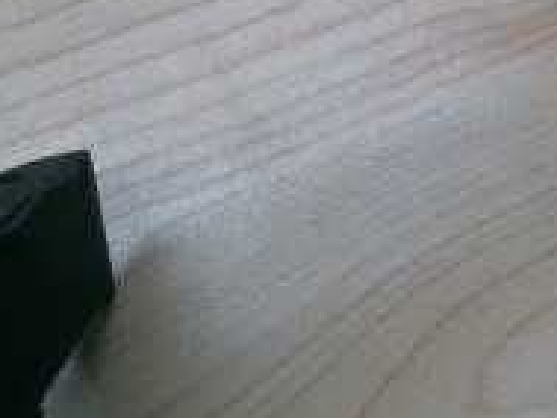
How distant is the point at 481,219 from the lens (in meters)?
0.097

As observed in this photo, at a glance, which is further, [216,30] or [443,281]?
[216,30]

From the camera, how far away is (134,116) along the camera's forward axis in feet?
0.364

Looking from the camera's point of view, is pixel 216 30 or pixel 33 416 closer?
pixel 33 416

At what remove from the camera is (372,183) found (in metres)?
0.102

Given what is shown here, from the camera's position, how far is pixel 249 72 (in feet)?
0.365

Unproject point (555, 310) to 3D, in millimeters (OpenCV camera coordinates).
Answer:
(41, 15, 91)

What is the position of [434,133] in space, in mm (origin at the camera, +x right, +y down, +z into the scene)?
(26, -12, 103)

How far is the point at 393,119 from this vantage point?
0.345ft

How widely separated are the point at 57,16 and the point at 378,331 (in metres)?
0.079

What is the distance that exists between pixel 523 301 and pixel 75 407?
0.066 meters

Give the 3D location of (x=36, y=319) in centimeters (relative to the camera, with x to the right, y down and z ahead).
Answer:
(-2.5, 1.2, 7.3)

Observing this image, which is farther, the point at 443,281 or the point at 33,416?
the point at 443,281

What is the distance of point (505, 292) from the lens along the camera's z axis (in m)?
0.093

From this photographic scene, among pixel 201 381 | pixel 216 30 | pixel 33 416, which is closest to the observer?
pixel 33 416

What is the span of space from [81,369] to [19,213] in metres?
0.034

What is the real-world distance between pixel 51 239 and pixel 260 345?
34mm

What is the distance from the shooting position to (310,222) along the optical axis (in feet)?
0.330

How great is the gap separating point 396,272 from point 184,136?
41 millimetres

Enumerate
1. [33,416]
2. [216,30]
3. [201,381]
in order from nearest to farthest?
[33,416] < [201,381] < [216,30]

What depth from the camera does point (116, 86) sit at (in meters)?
0.113

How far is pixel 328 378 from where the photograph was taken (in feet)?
0.302

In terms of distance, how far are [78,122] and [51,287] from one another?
0.044 m
